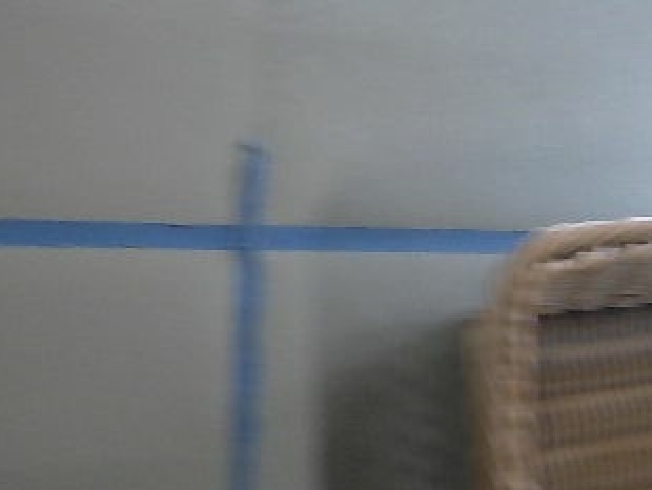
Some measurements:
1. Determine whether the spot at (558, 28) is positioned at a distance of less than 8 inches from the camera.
No.
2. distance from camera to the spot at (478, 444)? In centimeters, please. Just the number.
39.9
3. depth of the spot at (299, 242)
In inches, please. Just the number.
14.9
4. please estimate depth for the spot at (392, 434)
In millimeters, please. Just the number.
386
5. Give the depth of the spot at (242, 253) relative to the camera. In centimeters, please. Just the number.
36.9
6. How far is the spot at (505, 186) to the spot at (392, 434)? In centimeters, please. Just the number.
11.8
